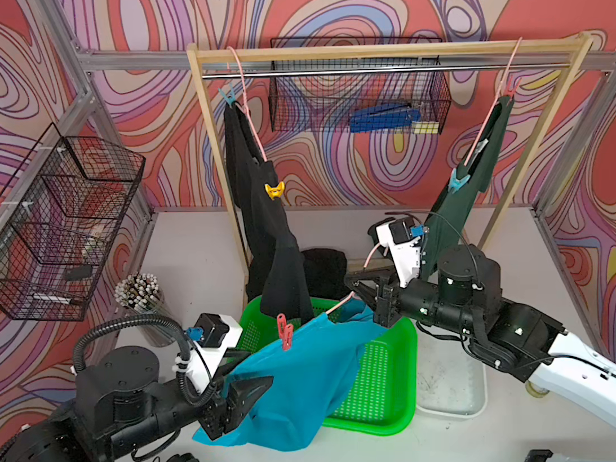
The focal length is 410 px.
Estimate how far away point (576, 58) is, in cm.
64.2
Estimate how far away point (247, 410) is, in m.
0.53
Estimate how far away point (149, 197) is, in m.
1.23
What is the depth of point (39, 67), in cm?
80.9
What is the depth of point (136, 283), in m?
0.84
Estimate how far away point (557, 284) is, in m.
1.07
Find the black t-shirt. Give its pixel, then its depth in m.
(280, 278), 0.681 m
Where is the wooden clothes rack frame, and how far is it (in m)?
(198, 54), 0.606 m
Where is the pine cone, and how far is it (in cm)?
(124, 291), 82.3 cm
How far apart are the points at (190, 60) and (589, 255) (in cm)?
102.3
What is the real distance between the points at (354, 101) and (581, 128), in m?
0.58
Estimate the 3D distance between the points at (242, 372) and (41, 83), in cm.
71.6
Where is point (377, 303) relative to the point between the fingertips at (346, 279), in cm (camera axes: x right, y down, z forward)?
4.3, 3.2, -4.5
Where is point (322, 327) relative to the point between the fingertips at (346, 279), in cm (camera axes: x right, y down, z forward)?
-3.8, 7.2, -1.2
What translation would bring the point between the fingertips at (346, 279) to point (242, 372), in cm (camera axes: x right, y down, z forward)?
-14.7, 12.1, -8.5
